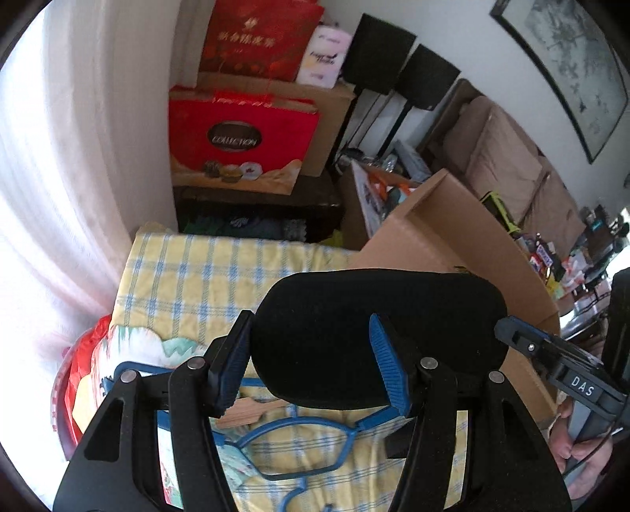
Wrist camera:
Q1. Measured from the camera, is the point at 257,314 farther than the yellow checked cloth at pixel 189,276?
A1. no

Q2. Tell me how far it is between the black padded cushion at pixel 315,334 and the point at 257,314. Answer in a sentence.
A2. The distance from the black padded cushion at pixel 315,334 to the point at 257,314 is 3.0 centimeters.

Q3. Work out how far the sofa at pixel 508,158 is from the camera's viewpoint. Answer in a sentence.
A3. In this image, the depth of the sofa at pixel 508,158 is roughly 68.8 centimeters.

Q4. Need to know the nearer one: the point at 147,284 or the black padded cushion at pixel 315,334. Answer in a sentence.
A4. Of the point at 147,284 and the black padded cushion at pixel 315,334, the lower depth value goes to the black padded cushion at pixel 315,334.

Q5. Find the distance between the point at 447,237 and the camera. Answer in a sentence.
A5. Looking through the camera, the point at 447,237 is about 40.9 centimeters away.

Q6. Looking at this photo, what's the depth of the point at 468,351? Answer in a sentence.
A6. The z-distance from the camera to the point at 468,351 is 13.4 centimeters.

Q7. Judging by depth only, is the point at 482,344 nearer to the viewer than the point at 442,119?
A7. yes

